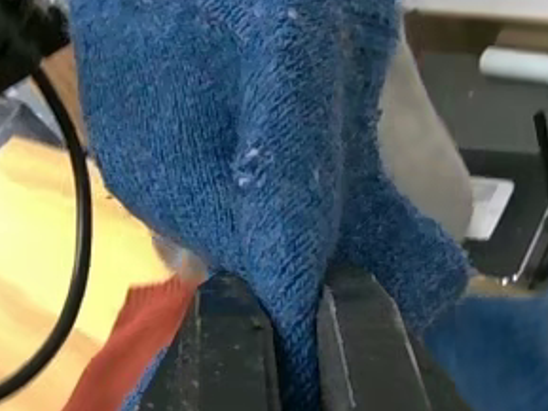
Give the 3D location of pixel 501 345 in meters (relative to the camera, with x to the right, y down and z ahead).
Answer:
(0.087, 0.054, 0.295)

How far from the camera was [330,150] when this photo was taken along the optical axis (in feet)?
0.305

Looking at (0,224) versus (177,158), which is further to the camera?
(0,224)

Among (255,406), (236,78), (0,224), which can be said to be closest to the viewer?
(255,406)

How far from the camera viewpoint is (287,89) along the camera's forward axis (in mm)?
90

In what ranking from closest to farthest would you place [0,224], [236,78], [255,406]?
[255,406]
[236,78]
[0,224]

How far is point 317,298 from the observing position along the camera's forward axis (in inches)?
3.36

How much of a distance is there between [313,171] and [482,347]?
0.743 ft

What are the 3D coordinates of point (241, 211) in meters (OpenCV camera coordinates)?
(-0.004, 0.001, 0.094)

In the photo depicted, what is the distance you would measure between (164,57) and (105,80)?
0.012 m

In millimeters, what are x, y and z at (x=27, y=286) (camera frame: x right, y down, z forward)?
(-174, 58, 514)

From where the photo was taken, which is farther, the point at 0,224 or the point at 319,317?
the point at 0,224

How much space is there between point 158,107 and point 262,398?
48mm

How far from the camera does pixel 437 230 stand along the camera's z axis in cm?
12.6

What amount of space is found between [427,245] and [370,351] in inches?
2.09

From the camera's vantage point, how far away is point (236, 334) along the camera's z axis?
0.077 metres

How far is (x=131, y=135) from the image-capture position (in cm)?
10.6

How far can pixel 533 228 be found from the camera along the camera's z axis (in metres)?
1.051

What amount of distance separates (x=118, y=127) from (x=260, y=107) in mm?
26

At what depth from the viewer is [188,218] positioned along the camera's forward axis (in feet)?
0.336

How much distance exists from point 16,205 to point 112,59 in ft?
1.730

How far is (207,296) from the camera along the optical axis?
87 millimetres
